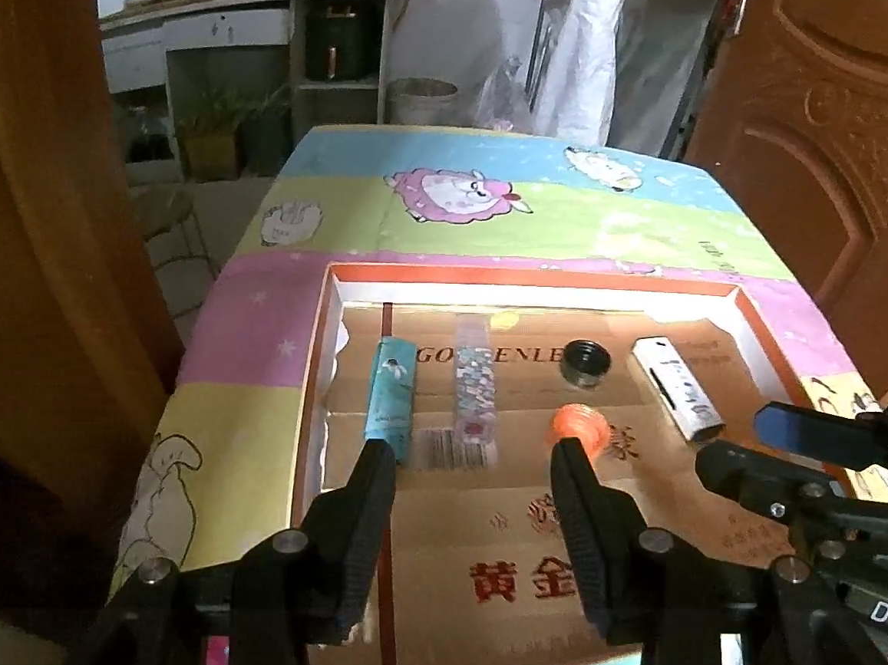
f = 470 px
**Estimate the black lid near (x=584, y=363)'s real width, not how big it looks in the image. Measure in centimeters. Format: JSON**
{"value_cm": 3.0}

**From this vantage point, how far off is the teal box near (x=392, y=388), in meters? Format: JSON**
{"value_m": 0.238}

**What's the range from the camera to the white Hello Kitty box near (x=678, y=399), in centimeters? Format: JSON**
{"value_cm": 25.5}

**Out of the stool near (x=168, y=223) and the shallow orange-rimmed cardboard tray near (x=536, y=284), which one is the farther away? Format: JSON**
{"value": "stool"}

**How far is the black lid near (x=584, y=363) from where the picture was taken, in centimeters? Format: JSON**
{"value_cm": 27.1}

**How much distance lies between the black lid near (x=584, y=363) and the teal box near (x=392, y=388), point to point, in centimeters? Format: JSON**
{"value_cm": 11.2}

